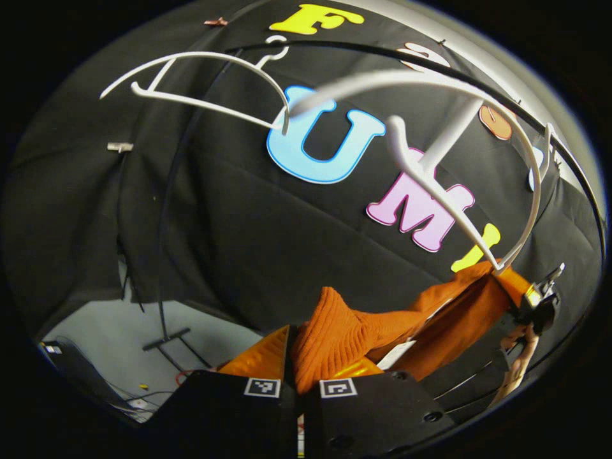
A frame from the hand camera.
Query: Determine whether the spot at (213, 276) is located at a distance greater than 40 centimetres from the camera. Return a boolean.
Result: True
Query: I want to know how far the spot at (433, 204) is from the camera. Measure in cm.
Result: Around 56.8 centimetres.
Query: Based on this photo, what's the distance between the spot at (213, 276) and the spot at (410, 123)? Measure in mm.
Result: Around 974 millimetres.
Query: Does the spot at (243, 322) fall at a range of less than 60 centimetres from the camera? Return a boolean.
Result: False
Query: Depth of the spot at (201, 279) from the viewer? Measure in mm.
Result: Around 801 millimetres.
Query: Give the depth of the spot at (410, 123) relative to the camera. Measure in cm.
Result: Around 49.0 centimetres.
